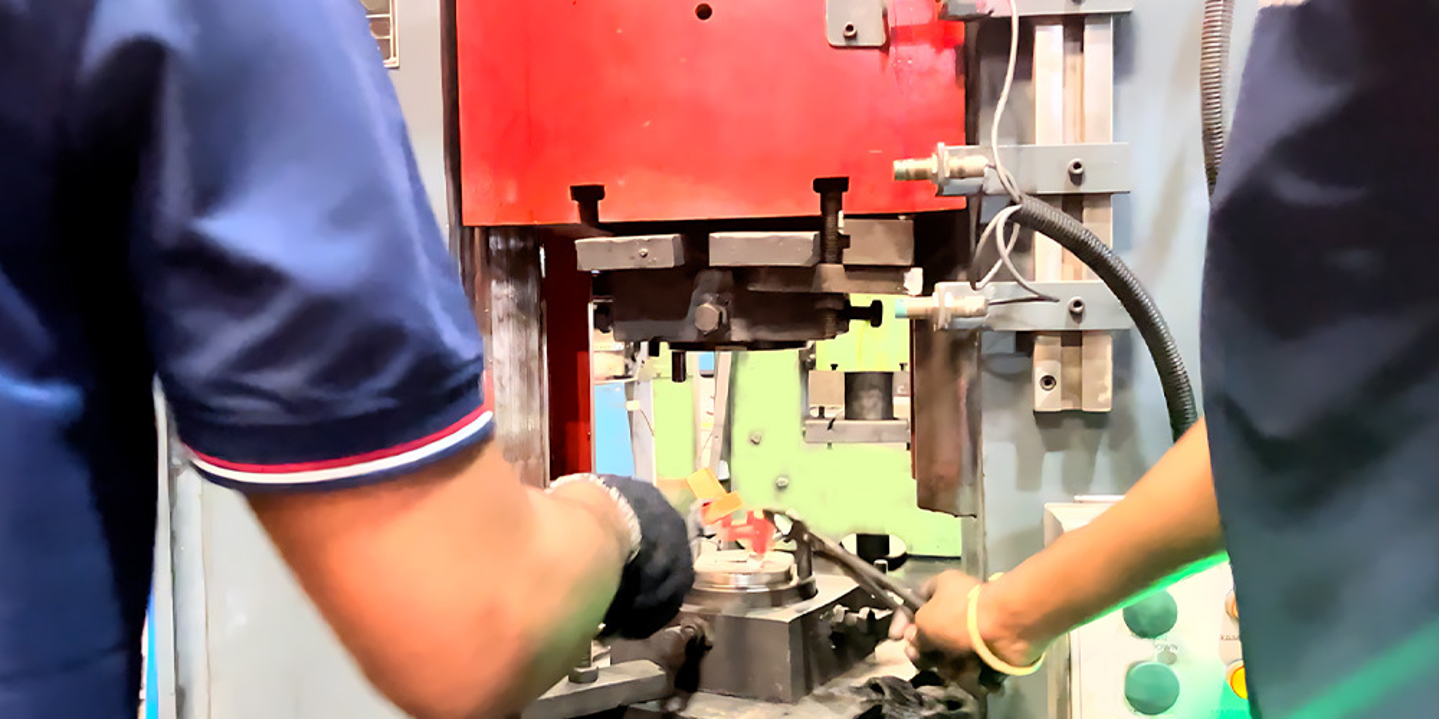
what's the real distance the metal plate @ [1043, 314] to the machined metal part @ [777, 644] 18.0 inches
how far apart the metal clamp @ [1025, 168] and the black corrugated hose @ [1126, 296] 6.4 inches
What's the straight distance from the metal die block @ [707, 309] over to the spot at [1360, 562]? 27.9 inches
